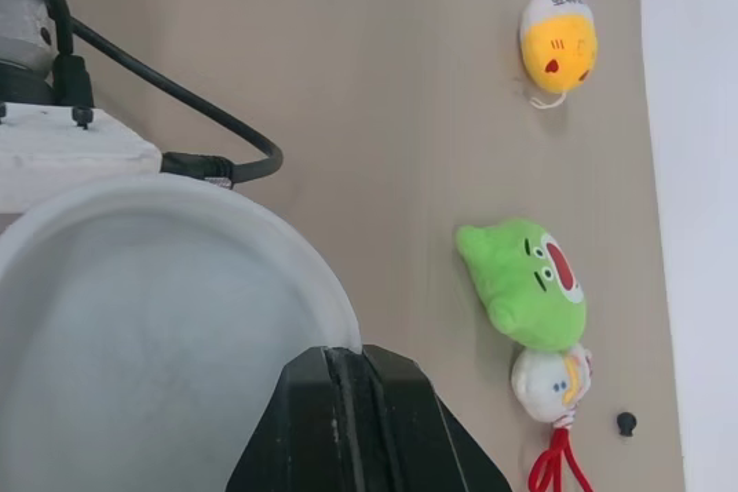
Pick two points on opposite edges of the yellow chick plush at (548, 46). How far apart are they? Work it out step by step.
Real size ≈ 6.2 cm
Edge pixels: (521, 51), (597, 39)
Apparent size = sqrt((597 - 521)^2 + (51 - 39)^2) = 77 px
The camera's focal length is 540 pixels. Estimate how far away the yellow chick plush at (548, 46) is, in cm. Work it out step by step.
Distance = focal length * real size / apparent size = 540 * 6.2 / 77 = 43.5 cm
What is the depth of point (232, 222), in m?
0.100
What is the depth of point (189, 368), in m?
0.104
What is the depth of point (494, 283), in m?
0.362
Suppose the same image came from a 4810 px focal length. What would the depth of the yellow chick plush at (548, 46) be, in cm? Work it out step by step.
Distance = focal length * real size / apparent size = 4810 * 6.2 / 77 = 387.3 cm
